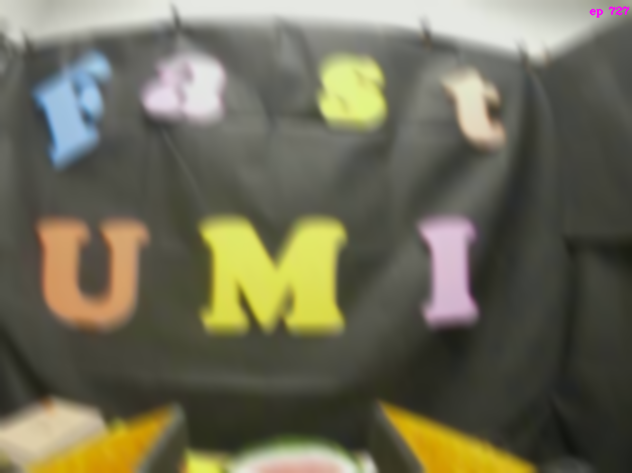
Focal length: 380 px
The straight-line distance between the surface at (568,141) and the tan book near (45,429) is 159.1 cm.
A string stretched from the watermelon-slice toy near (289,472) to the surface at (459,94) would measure 112.6 cm.
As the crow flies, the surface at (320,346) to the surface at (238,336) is 20.0 cm.
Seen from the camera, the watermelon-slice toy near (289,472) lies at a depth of 55.2 cm.
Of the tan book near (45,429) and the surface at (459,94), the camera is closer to the tan book near (45,429).
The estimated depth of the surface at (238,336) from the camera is 85.4 cm.
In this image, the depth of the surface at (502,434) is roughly 86.3 cm.
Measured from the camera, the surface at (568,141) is 89.9 cm away.
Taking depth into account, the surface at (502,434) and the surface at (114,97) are 160.5 cm apart.
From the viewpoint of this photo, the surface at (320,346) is 86.5 cm away.
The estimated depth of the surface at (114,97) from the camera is 89.1 cm.
